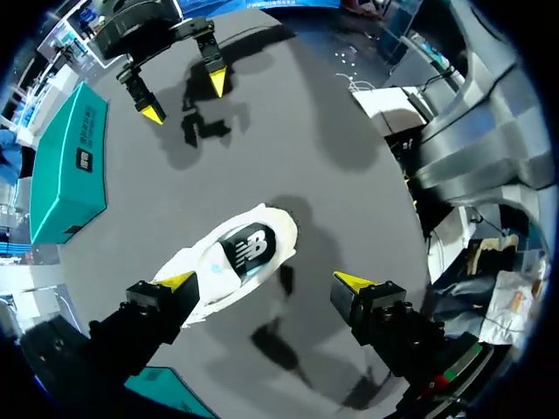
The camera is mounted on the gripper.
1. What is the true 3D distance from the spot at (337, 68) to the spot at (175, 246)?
They're about 179.2 centimeters apart.
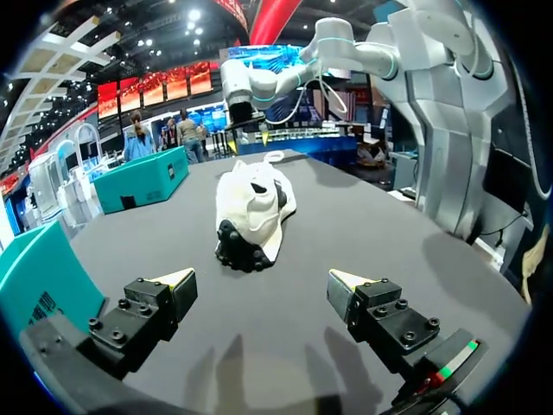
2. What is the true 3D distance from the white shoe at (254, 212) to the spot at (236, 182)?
They're about 4.1 centimeters apart.
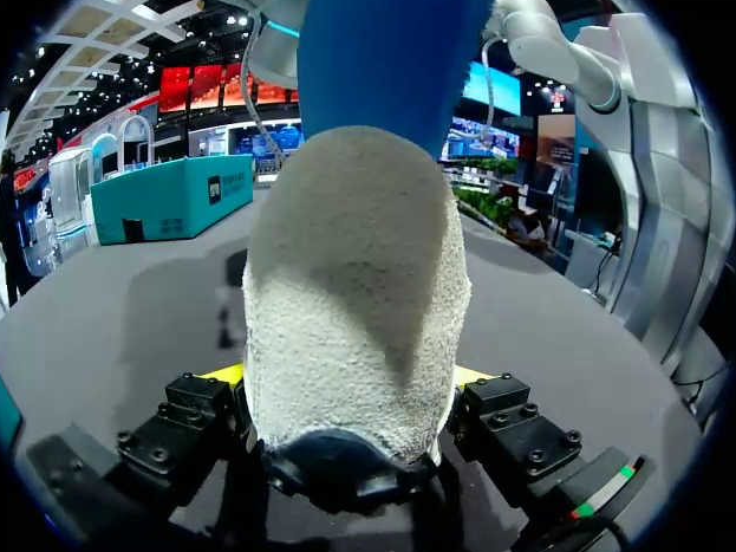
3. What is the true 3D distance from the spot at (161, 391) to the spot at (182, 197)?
They're about 34.4 centimeters apart.
